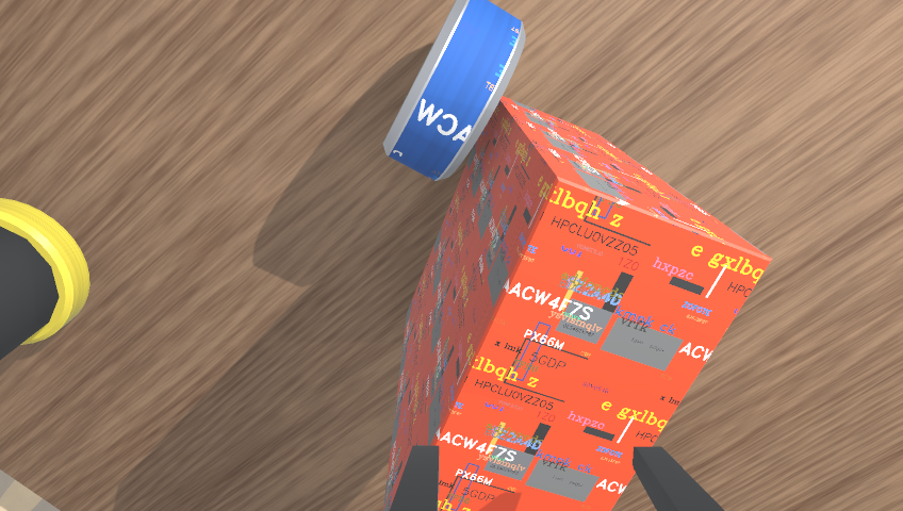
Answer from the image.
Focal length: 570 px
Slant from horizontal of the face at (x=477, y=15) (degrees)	53
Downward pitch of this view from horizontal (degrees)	68
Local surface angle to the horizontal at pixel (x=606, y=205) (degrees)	1
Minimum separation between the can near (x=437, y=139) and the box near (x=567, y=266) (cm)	0.7
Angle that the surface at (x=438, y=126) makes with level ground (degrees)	17
